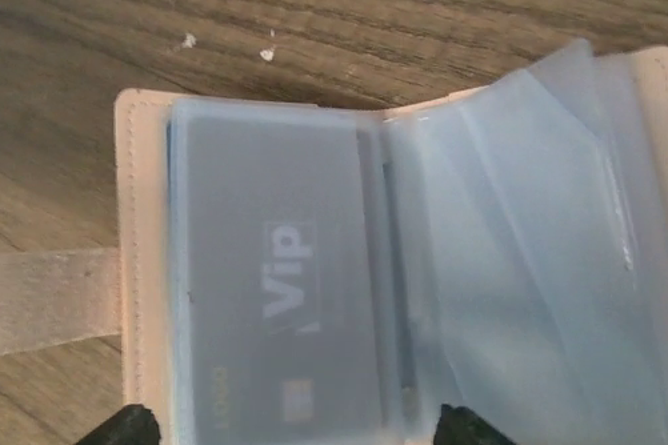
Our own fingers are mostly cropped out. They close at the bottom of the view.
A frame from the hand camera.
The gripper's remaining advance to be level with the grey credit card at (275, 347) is 3.9 cm.
